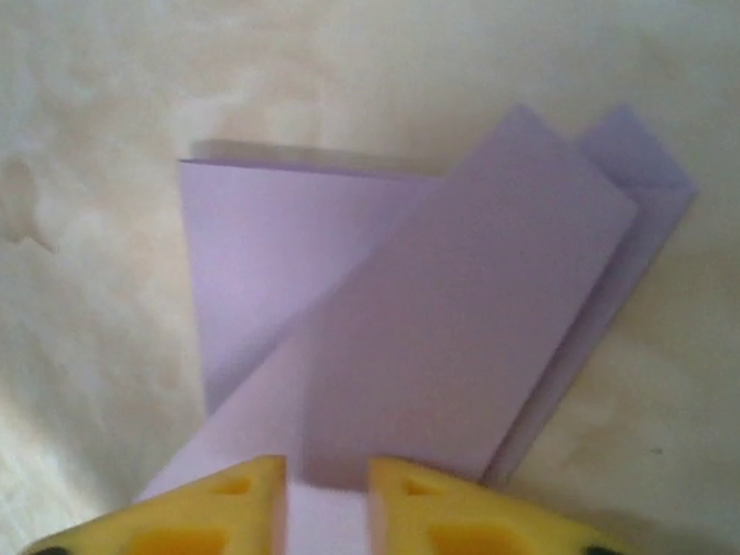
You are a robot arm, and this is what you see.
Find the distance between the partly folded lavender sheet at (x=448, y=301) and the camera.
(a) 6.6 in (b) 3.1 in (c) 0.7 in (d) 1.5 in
(b) 3.1 in
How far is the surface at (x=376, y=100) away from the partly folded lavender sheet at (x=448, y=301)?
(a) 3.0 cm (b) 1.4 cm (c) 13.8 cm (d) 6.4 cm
(a) 3.0 cm
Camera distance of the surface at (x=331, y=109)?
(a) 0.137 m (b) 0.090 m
(b) 0.090 m
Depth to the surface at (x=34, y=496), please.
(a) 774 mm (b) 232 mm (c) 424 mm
(b) 232 mm
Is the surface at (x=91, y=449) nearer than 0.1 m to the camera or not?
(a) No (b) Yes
(a) No
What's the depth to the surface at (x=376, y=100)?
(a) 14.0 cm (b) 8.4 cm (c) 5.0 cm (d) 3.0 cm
(b) 8.4 cm
